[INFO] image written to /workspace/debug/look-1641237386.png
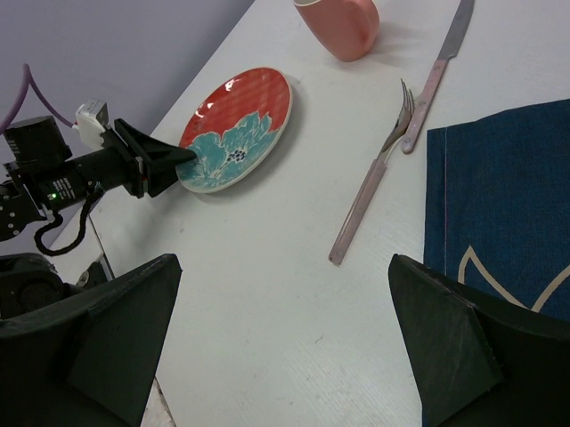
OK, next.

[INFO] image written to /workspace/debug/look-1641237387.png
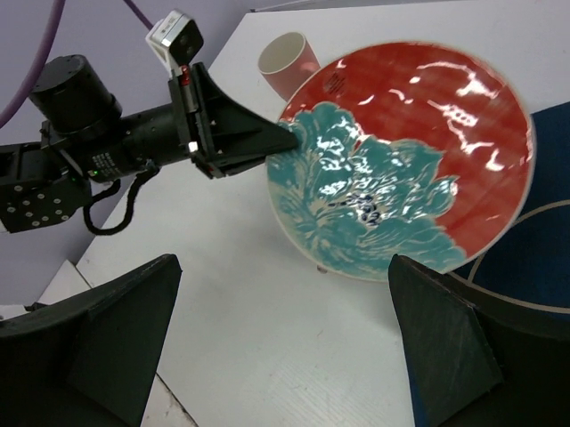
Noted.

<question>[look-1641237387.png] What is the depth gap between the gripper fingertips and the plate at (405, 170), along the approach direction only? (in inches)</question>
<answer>5.4 inches</answer>
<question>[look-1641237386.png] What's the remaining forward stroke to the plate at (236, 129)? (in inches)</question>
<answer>14.1 inches</answer>
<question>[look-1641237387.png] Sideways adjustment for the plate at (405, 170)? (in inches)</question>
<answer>4.0 inches right</answer>
